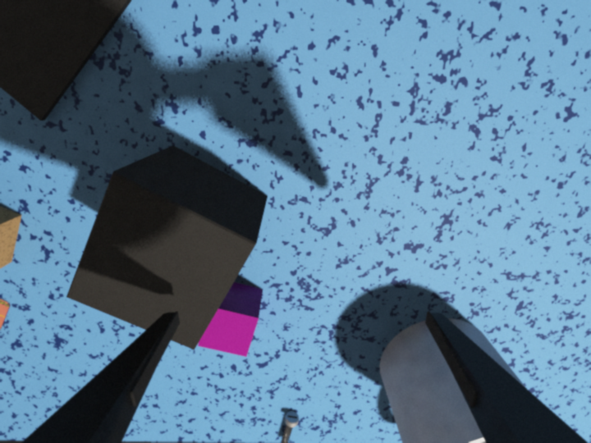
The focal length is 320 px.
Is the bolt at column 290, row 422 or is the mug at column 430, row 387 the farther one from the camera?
the bolt
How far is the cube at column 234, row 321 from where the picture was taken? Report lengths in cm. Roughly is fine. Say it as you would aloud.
nineteen centimetres
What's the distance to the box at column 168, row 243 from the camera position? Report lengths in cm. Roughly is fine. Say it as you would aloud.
thirteen centimetres
